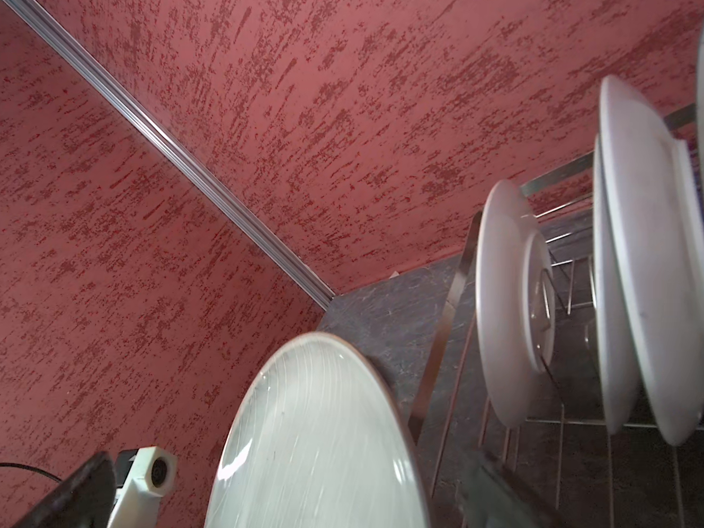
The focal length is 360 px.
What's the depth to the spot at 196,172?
That's 0.770 m.
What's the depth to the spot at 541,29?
That's 0.405 m.
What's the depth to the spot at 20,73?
That's 0.606 m.
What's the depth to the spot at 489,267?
That's 0.248 m.
